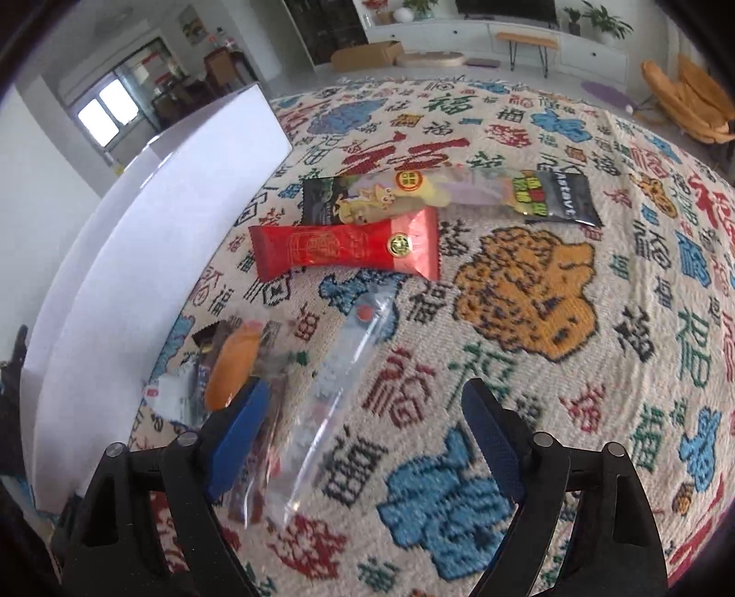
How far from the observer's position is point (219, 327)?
17.8 cm

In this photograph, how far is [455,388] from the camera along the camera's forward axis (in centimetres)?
13.3

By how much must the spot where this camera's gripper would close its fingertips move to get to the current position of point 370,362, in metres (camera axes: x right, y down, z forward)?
(0.003, -0.005, 0.024)

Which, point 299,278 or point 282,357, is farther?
point 299,278

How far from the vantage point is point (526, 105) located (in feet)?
0.777

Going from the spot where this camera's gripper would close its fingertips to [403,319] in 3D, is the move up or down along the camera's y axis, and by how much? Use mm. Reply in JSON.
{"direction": "up", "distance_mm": 28}

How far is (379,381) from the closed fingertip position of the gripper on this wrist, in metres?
0.020

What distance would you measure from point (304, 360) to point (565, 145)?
0.299 meters

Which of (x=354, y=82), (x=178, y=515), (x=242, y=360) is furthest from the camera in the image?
(x=354, y=82)

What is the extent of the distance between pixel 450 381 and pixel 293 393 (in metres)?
0.089

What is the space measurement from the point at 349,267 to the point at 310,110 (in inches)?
13.26

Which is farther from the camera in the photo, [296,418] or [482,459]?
[296,418]

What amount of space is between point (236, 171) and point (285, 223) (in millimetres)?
87

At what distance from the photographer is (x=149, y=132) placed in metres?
3.189

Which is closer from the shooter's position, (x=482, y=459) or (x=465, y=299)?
(x=482, y=459)

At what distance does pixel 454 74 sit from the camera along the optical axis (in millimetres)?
1466

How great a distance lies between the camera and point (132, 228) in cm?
16.1

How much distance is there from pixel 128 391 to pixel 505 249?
1.038 ft

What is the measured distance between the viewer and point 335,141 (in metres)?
0.285

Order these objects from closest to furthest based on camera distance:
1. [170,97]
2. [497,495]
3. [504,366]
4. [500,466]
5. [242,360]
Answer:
[500,466] < [497,495] < [504,366] < [242,360] < [170,97]

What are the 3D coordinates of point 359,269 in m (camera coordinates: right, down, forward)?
(-0.002, -0.023, 0.185)

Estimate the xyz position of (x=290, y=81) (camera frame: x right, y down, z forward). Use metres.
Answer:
(-0.840, -2.560, 2.447)

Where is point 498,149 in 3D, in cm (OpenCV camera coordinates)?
(12.2, -14.0, 20.8)

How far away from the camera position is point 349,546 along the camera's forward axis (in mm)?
106

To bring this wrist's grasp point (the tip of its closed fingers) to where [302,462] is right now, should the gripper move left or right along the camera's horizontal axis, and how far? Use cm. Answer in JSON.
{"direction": "left", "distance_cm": 3.4}

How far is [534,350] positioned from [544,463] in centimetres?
8.5

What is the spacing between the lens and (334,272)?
190 mm
